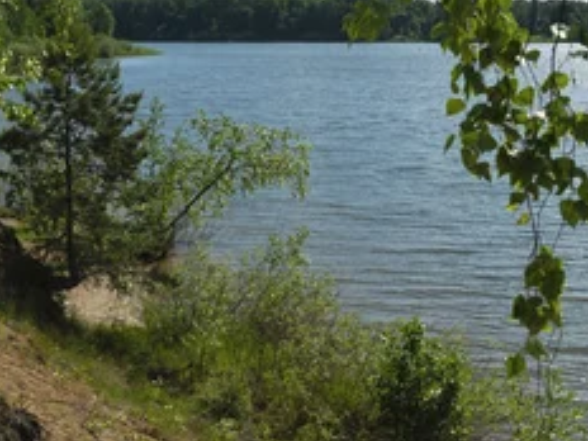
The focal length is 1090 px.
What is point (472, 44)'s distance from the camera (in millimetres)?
2537

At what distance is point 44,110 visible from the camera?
1848cm

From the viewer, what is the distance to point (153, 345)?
1723 cm

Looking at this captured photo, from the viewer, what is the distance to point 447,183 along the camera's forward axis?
36.6 metres

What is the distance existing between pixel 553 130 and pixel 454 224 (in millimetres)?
27455

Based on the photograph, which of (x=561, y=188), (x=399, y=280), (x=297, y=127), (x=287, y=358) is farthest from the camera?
(x=297, y=127)

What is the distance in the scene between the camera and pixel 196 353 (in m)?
16.4

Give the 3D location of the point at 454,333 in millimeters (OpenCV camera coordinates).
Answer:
(2703, 1893, 18204)

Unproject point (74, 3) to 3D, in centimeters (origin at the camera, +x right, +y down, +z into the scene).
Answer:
(-340, -340, 1748)

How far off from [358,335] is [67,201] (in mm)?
5334

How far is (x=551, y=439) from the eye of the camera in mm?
10824

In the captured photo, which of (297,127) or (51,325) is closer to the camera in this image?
(51,325)

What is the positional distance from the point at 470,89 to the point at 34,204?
55.0ft

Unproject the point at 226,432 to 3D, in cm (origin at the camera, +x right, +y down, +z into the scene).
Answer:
(-82, 264, 1395)

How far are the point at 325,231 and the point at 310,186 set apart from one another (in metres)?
7.29

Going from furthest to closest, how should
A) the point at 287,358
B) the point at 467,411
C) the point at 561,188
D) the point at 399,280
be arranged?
the point at 399,280 > the point at 287,358 > the point at 467,411 > the point at 561,188

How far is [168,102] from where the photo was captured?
7016cm

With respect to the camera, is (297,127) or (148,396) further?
(297,127)

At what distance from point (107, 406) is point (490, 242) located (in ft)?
51.9

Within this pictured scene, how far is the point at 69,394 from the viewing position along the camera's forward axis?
1296cm

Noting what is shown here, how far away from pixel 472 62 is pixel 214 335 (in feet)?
47.2

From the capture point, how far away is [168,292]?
1879 centimetres

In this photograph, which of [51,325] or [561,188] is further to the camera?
[51,325]
